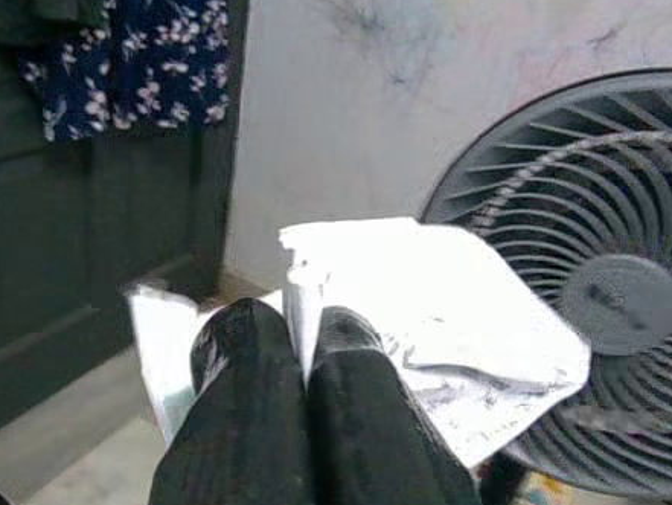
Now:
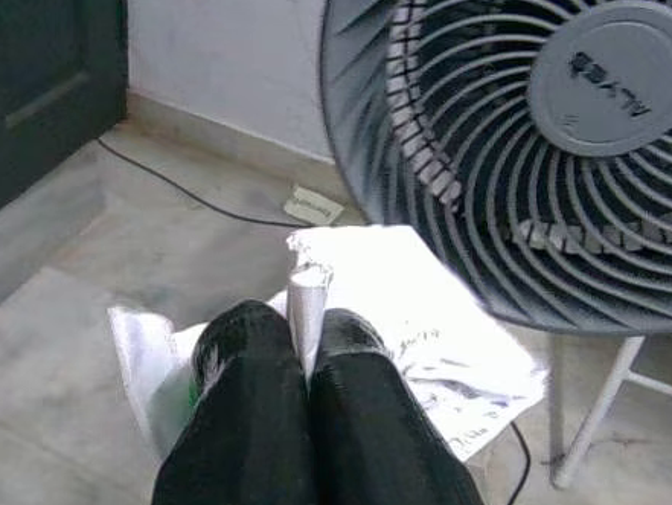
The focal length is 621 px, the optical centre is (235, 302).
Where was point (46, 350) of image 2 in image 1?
[131, 494]
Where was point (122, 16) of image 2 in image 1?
[226, 210]
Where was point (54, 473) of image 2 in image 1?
out of view
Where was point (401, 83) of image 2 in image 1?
hidden
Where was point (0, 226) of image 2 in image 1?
[103, 378]
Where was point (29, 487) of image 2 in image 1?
out of view
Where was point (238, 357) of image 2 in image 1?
on the gripper
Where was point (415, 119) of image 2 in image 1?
hidden
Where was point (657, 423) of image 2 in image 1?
out of view
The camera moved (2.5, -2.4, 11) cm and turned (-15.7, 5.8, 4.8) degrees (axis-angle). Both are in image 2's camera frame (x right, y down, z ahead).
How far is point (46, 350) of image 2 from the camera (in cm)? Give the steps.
In image 1: (131, 494)
Lens distortion: small
Without the rotation = (131, 494) rotated by (15.7, -5.8, -4.8) degrees = (80, 330)
Shift in x = 80 - 46 = 34 px
Pixels from centre = 80 - 235 = -155 px
Depth = (focal length × move right - pixels from centre × move ahead) / shift = (621 × 2.5 - (-155) × 11) / 34 = (1552.5 - (-1705)) / 34 = 3257.5 / 34 = 95.8 cm
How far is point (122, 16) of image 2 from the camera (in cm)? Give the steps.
In image 1: (226, 210)
Lens distortion: small
Without the rotation = (226, 210) rotated by (15.7, -5.8, -4.8) degrees = (143, 26)
Shift in x = 143 - 122 = 21 px
Pixels from centre = 143 - 235 = -92 px
Depth = (focal length × move right - pixels from centre × move ahead) / shift = (621 × 2.5 - (-92) × 11) / 21 = (1552.5 - (-1012)) / 21 = 2564.5 / 21 = 122.1 cm
